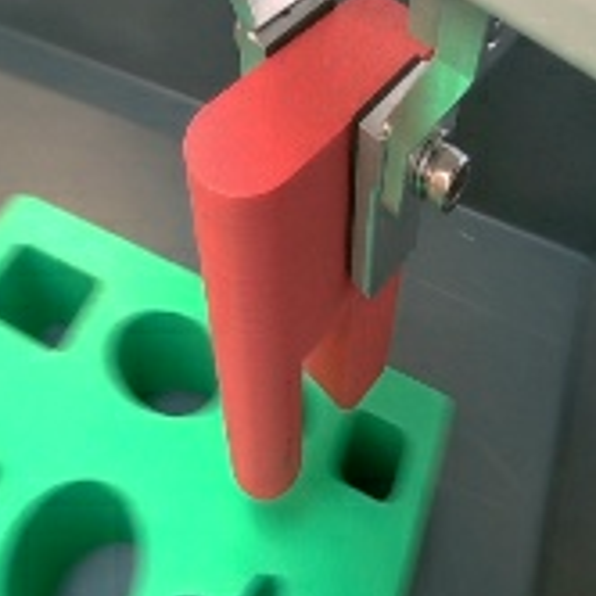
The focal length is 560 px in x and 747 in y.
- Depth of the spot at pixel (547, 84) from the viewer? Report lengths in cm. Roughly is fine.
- About 31 cm.
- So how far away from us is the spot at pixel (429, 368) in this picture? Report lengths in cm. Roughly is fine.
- About 30 cm.
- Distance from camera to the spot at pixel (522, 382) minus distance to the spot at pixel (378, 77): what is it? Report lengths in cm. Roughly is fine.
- About 18 cm.
